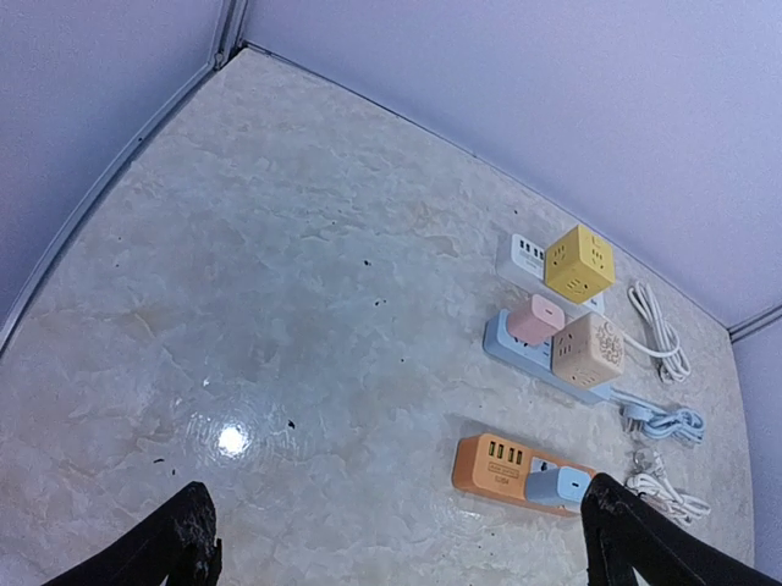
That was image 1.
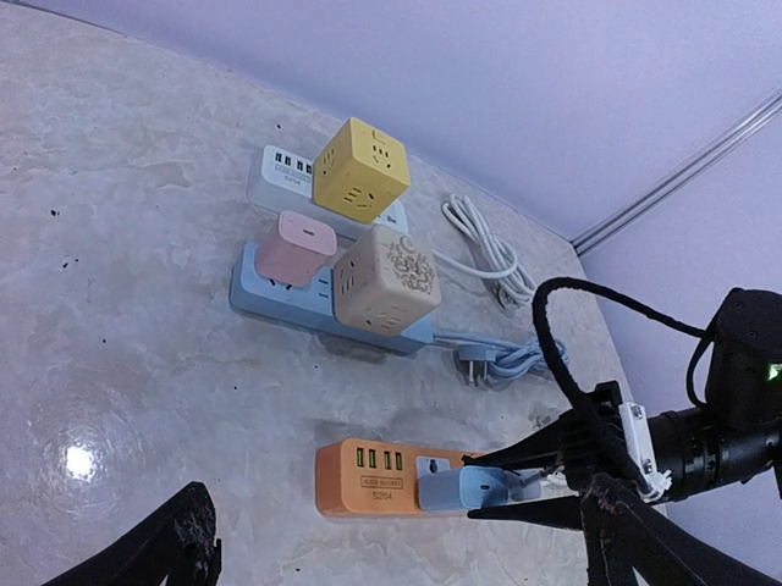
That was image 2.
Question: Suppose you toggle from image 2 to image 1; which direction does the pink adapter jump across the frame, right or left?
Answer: right

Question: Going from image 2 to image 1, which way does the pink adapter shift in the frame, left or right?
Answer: right

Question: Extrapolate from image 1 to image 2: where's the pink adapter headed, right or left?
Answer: left

